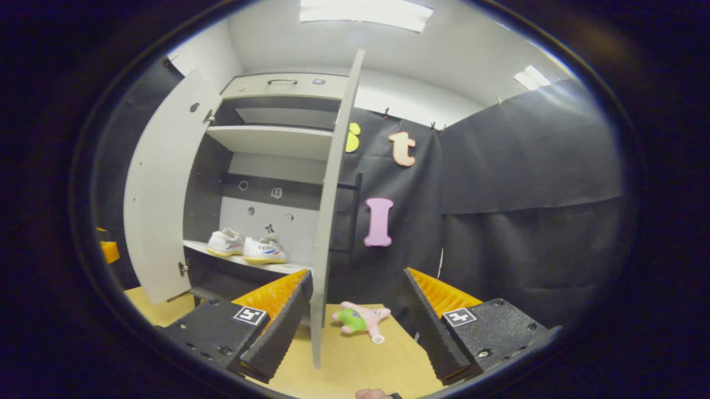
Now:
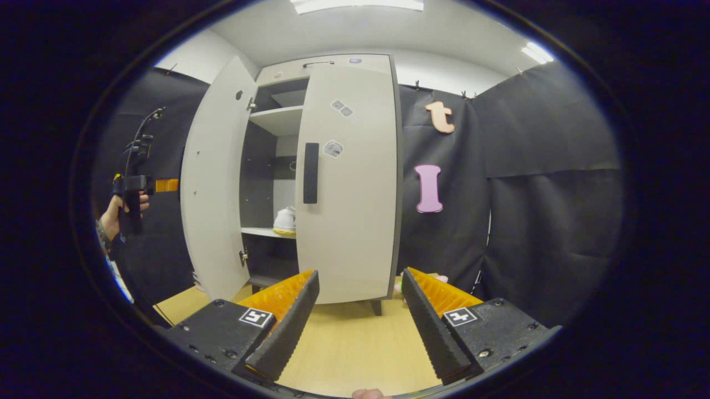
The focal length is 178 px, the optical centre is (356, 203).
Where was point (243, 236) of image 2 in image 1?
[184, 248]
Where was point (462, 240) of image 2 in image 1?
hidden
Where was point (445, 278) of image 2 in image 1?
[389, 310]
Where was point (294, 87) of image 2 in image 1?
[257, 104]
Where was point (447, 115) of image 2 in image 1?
[410, 147]
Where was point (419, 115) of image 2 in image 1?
[380, 145]
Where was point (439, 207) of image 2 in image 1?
[388, 241]
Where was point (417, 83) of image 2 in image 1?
[387, 110]
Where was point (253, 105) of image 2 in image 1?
[212, 118]
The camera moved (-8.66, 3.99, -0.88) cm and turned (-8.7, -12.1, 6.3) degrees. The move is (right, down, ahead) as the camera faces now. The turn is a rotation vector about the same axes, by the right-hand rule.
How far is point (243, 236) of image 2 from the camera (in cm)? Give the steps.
Same point in image 1: (184, 248)
Lens distortion: too large to triangulate
Depth by eye ≈ 49.0 cm
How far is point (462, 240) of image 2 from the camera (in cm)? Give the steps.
Same point in image 1: hidden, so can't triangulate
Depth by eye ≈ 95.7 cm
